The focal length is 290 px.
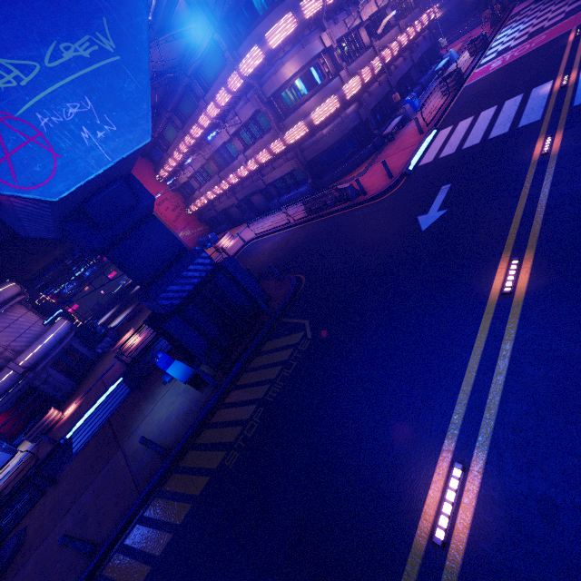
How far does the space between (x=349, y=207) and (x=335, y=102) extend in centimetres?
732

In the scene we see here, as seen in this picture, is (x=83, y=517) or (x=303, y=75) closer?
(x=83, y=517)

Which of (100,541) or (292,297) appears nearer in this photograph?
(100,541)

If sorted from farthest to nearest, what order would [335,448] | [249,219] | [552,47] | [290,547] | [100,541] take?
[249,219] → [552,47] → [100,541] → [335,448] → [290,547]

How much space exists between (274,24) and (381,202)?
1242cm

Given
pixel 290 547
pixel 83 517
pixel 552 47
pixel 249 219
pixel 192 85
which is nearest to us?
pixel 290 547

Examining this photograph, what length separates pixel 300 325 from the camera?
1081cm

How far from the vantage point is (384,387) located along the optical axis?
267 inches

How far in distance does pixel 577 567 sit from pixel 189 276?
1208 cm

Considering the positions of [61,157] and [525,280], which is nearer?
[525,280]

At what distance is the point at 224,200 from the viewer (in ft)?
102

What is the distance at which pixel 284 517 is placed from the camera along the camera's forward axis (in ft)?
19.7

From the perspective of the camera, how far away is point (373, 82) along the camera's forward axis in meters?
21.0

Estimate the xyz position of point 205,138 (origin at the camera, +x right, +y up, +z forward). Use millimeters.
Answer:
(-7519, 13470, 25734)

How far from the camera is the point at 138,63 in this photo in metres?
8.37

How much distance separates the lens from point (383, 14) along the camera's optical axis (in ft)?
75.6

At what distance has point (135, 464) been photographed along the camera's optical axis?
410 inches

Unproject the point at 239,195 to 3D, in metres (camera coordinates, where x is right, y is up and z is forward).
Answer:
(-5.05, 9.35, 28.62)

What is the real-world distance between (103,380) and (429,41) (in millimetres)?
39522

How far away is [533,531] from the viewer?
12.7 feet

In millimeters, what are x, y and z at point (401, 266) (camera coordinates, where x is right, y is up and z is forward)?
(3714, 804, 9703)

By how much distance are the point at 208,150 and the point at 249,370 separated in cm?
2270

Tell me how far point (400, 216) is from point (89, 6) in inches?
464
